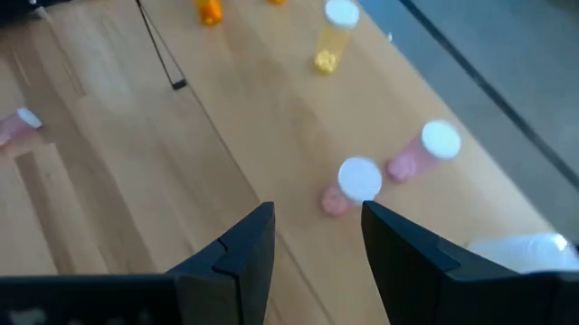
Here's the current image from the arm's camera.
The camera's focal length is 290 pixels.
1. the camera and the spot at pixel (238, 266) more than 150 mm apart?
No
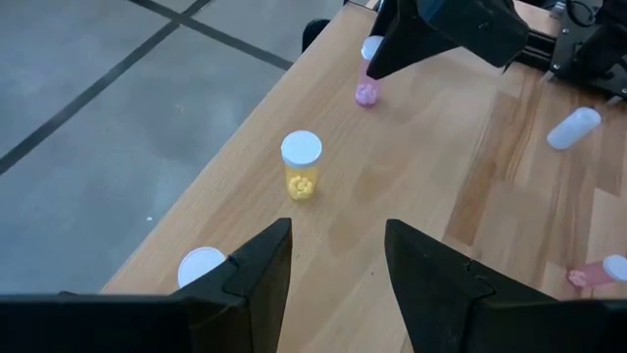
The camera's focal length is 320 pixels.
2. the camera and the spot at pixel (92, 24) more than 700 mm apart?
Yes
